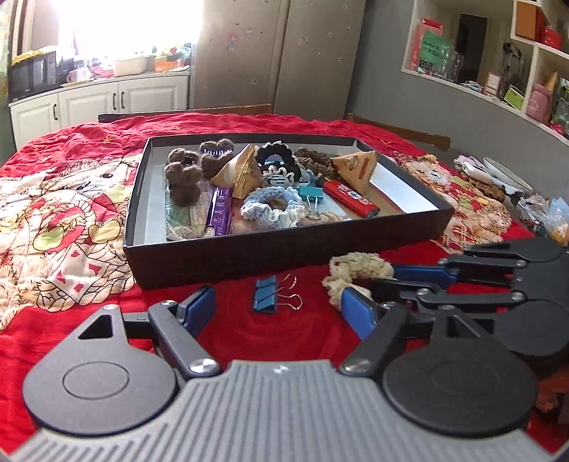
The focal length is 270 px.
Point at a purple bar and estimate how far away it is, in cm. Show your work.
Pixel: (220, 206)
Opposite edges: (208, 211), (230, 213)
Size in the image = sqrt((230 - 208)**2 + (213 - 211)**2) = 22 px
Physical size ~ 1.9 cm
Depth = focal length * physical size / size in the image = 270 * 1.9 / 22 = 23.3 cm
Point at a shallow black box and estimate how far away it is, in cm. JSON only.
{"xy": [159, 263], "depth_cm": 15.7}
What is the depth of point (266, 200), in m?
0.260
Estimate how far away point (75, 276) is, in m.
0.157
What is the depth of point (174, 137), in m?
0.310
